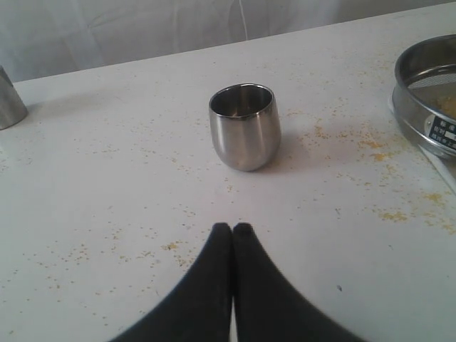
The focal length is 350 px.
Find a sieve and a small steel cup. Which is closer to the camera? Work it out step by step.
Sieve: pixel (425, 89), depth: about 43.6 cm
Small steel cup: pixel (257, 130), depth: about 33.4 cm
Depths: 33.4 < 43.6
Closer to the camera: small steel cup
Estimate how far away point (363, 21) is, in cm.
66.1
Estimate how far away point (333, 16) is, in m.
0.722
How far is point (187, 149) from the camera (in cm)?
42.6
